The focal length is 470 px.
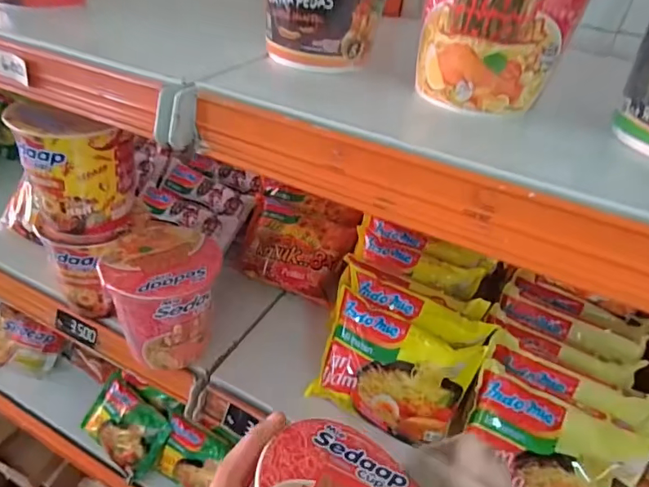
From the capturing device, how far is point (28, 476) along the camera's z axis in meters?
1.05

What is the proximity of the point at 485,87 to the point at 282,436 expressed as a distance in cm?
23.5

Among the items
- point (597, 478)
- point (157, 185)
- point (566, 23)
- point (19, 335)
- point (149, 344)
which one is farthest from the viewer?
point (19, 335)

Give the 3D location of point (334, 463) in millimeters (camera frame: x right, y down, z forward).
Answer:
(5, 126, 270)

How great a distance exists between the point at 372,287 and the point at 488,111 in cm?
21.1

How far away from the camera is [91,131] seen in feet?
1.29

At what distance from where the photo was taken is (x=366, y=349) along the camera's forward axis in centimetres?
42.6

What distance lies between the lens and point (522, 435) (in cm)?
39.1

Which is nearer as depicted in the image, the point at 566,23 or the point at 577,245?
the point at 577,245

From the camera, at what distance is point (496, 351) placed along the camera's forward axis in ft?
1.43

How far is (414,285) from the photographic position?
1.546ft

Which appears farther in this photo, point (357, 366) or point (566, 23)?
point (357, 366)

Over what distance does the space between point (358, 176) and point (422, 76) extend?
0.322 ft

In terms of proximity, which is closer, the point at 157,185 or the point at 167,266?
the point at 167,266

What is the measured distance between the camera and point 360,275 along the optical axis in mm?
464

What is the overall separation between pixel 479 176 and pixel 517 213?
25 millimetres

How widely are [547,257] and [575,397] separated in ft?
0.79

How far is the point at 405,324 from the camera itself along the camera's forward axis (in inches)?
16.66

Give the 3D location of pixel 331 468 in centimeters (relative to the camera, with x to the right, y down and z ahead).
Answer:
(0.4, 12.7, 26.6)

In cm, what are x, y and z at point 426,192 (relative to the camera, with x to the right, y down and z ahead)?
(5.2, -2.6, 24.5)

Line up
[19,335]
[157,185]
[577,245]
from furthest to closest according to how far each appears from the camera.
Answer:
[19,335] → [157,185] → [577,245]

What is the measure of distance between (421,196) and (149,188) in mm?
481

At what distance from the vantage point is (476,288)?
1.633ft
